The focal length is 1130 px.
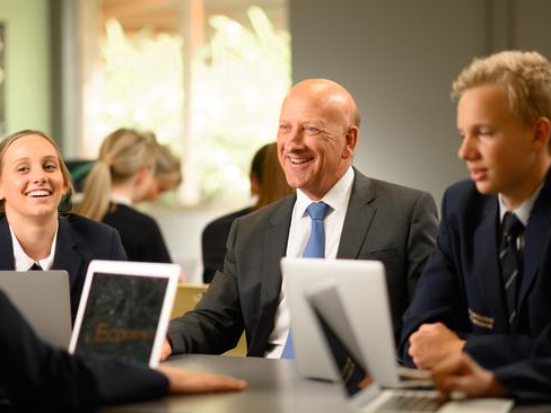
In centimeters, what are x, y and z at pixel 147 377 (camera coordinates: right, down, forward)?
(-27, 36, 241)

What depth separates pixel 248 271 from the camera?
3450 mm

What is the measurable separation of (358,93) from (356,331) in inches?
124

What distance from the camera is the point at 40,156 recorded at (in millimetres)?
3687

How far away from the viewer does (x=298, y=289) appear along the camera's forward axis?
8.23 ft

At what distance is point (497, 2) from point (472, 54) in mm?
254

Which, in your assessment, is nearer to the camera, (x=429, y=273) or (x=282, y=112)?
(x=429, y=273)

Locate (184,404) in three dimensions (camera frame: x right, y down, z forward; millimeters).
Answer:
(-190, 414, 2361)

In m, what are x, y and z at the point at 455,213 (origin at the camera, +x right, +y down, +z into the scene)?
(0.47, 0.02, 2.92)

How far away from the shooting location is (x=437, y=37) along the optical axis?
17.0 feet

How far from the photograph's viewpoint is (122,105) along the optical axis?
8970 millimetres

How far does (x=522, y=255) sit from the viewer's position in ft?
8.90

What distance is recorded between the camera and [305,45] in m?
5.51

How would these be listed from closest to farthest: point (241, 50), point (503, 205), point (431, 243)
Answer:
point (503, 205), point (431, 243), point (241, 50)

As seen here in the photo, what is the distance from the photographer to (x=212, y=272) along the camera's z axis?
512 centimetres

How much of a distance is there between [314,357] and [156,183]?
12.4 ft

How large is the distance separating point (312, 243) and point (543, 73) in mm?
1017

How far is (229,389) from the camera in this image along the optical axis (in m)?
2.47

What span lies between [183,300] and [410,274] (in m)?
1.17

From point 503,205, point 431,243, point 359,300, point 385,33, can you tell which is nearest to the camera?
point 359,300

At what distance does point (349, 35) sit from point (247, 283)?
89.4 inches

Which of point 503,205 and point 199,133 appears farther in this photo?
point 199,133

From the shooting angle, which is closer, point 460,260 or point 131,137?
point 460,260
